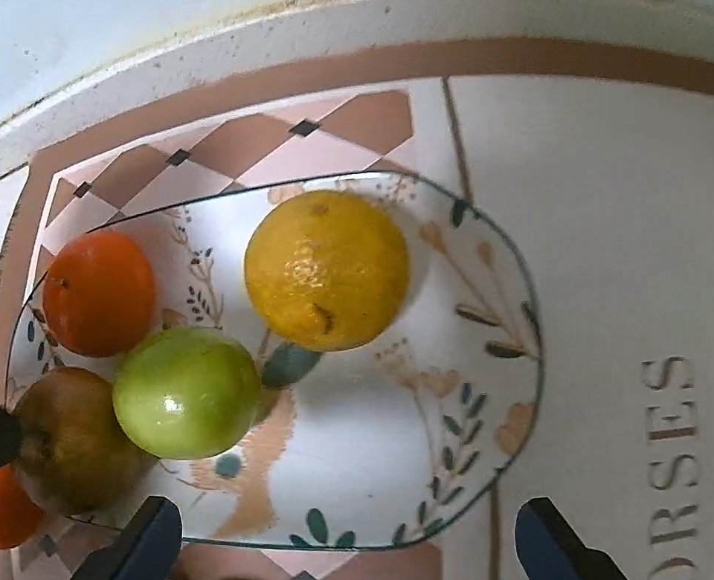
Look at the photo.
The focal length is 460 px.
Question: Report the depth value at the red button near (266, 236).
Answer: no red button in view

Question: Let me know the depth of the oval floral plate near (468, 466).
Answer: about 15.7 cm

